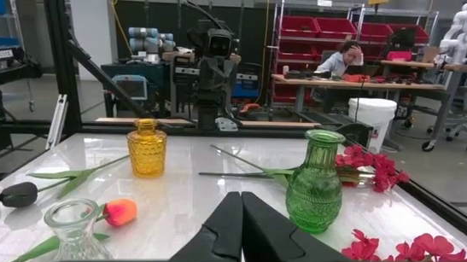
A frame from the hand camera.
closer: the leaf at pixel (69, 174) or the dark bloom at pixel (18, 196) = dark bloom
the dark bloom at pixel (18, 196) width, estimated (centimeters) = 3
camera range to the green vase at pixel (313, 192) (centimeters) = 35
